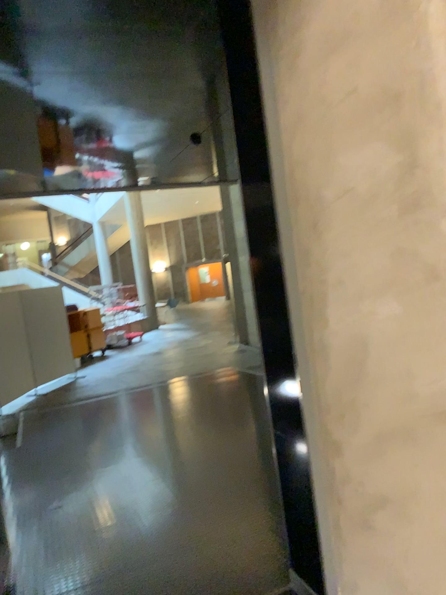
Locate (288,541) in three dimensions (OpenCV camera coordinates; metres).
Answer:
(0.30, 1.14, 2.29)

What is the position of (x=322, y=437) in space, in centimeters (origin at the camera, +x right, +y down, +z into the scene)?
(36, 52, 182)

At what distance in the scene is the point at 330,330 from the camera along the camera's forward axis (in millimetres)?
1726

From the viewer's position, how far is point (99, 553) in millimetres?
2811

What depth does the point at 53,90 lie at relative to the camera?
104 inches

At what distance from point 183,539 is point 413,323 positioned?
200 cm

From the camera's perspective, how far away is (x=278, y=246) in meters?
1.88

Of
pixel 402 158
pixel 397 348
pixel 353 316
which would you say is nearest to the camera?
pixel 402 158

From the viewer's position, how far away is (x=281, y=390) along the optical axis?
2.00 m

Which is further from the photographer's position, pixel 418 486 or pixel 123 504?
pixel 123 504

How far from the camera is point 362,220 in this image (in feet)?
5.10

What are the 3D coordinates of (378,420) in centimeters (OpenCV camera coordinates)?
(50, 41, 161)

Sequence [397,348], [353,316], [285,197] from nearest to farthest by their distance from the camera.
1. [397,348]
2. [353,316]
3. [285,197]

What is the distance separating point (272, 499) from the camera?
306cm

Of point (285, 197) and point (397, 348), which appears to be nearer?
point (397, 348)

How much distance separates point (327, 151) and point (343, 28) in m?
0.36

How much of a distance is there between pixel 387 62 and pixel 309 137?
346mm

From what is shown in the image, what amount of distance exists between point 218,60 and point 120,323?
4.03 feet

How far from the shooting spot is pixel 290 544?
222 cm

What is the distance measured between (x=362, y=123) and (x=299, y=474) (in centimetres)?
132

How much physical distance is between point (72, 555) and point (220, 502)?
2.99ft

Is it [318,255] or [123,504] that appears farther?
[123,504]

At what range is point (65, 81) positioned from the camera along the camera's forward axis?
102 inches
